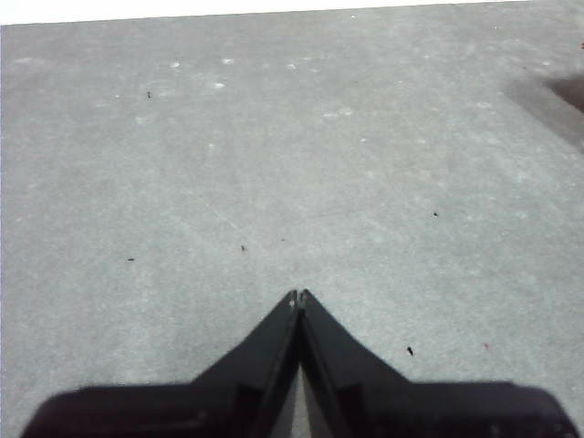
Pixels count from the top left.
I wonder if the surface at (226, 140) is further away from the camera than the surface at (524, 211). Return a boolean.
True
Is the surface at (356, 311) located more distant from the camera compared to the surface at (61, 201)? Return a boolean.
False
How far away from the viewer does the surface at (281, 184) sit in cm? Just the number.
33.6
In this picture, how far from the camera is the surface at (68, 48) in cm? Just the number.
54.3
Let me know the depth of the surface at (531, 380). In cm, please. Just the number.
21.6
How far apart, point to point, are the surface at (524, 211) and the surface at (356, 311) in cm? Just the number.
16.8
From the surface at (61, 201), how far is the surface at (281, 184) in cm? Just the number.
16.7
